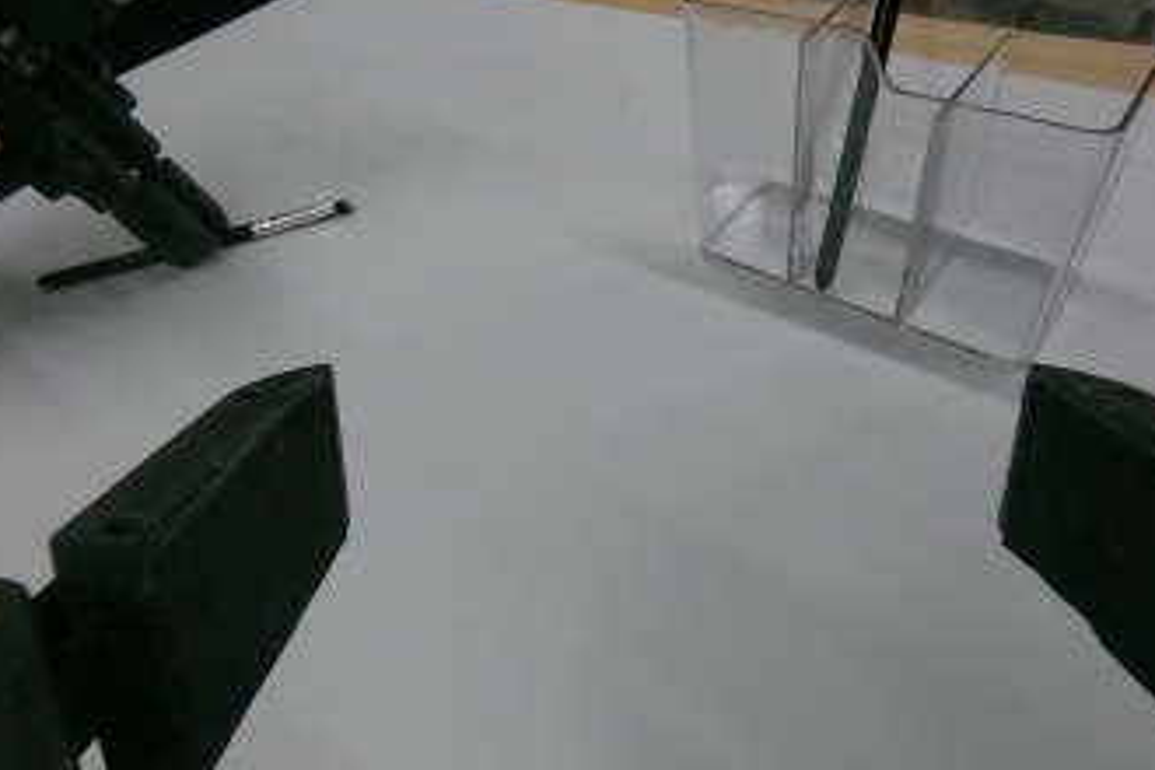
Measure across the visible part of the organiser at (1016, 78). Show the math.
Real size ≈ 12.7 cm
Edges: (690, 29), (1116, 179)
Size in pixels = √((1116 − 690)² + (179 − 29)²) = 452 px
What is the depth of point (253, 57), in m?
0.518
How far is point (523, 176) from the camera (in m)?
0.363
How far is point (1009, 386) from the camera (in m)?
0.238
